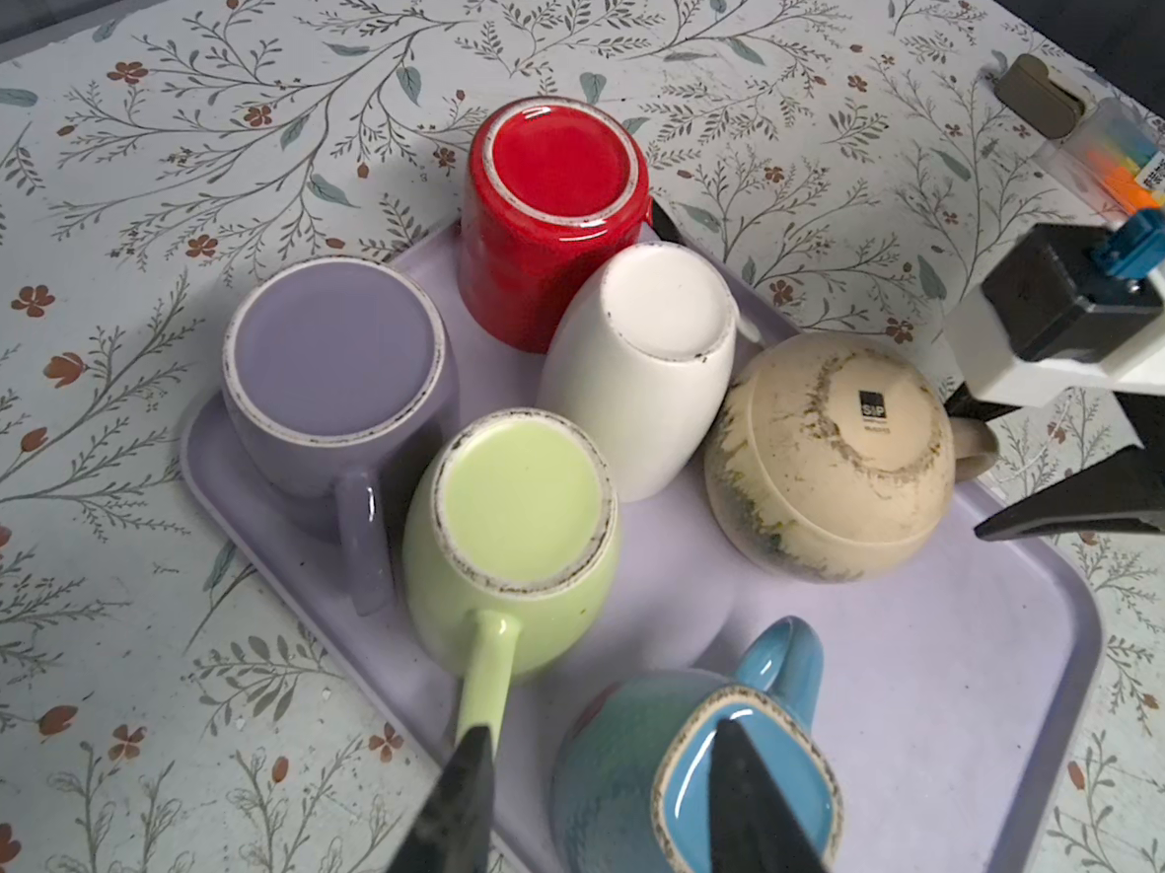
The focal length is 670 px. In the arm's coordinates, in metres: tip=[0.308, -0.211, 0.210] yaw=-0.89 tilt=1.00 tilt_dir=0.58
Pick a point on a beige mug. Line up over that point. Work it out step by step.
Beige mug: pixel (833, 455)
Going straight down, the gripper lands at: (521, 785)
Error right in the image ~ 0.108 m
Error up in the image ~ 0.099 m
Image right, in the arm's axes = (cos(yaw), sin(yaw)) = (cos(-0.89), sin(-0.89)) = (0.629, -0.777)
Image up, in the arm's axes = (-sin(yaw), cos(yaw)) = (0.777, 0.629)
Move = error right * image right + error up * image up = 0.108 * (0.629, -0.777) + 0.099 * (0.777, 0.629) = (0.145, -0.022) m
Goal = tip + move = (0.308, -0.211) + (0.145, -0.022) = (0.453, -0.233) m
Length of the move = sqrt(0.145**2 + (-0.022)**2) = 0.147 m
Lined up already (within 0.02 m)? 0.147 >= 0.02, so no
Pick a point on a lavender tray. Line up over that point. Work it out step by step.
Lavender tray: pixel (976, 659)
Going straight down, the gripper lands at: (521, 785)
Error right in the image ~ 0.214 m
Error up in the image ~ 0.047 m
Image right, in the arm's axes = (cos(yaw), sin(yaw)) = (cos(-0.89), sin(-0.89)) = (0.629, -0.777)
Image up, in the arm's axes = (-sin(yaw), cos(yaw)) = (0.777, 0.629)
Move = error right * image right + error up * image up = 0.214 * (0.629, -0.777) + 0.047 * (0.777, 0.629) = (0.171, -0.137) m
Goal = tip + move = (0.308, -0.211) + (0.171, -0.137) = (0.479, -0.348) m
Length of the move = sqrt(0.171**2 + (-0.137)**2) = 0.219 m
Lined up already (within 0.02 m)? 0.219 >= 0.02, so no
